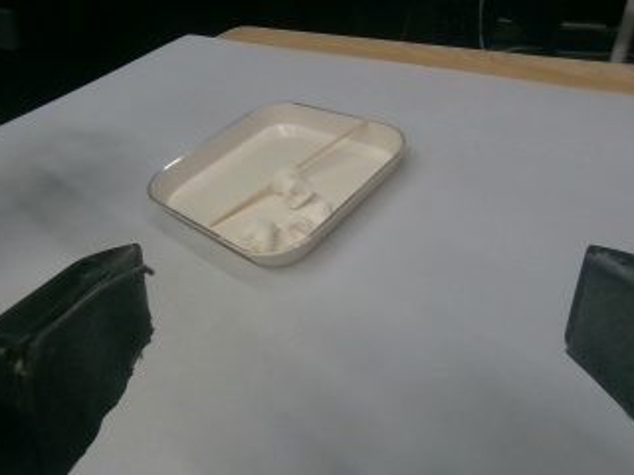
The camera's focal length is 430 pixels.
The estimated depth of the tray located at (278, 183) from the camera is 300 mm.
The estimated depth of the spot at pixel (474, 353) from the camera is 197 mm.
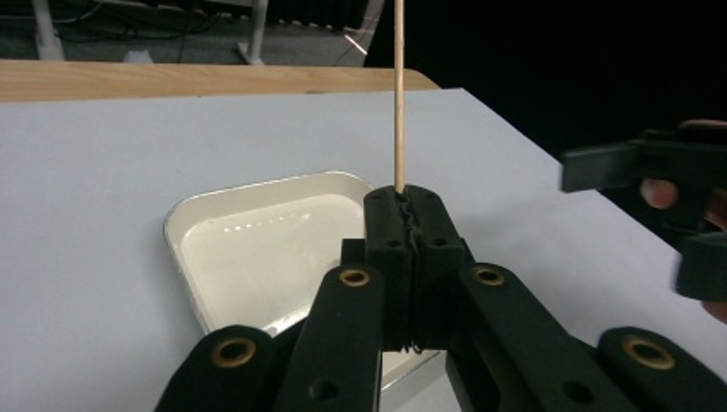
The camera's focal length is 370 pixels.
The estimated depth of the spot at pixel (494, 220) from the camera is 346 mm.
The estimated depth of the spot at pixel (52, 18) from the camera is 1389 mm.
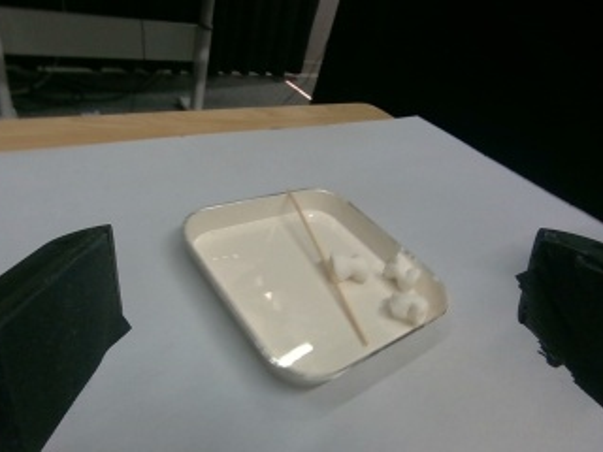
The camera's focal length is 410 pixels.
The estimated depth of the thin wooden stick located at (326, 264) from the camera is 304 mm.
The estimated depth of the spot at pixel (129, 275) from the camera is 246 mm.
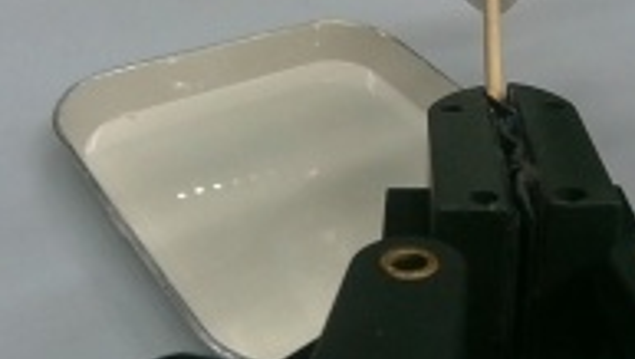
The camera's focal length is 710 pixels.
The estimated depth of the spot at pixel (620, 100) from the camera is 344 mm.
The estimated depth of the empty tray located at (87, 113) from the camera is 273 mm.
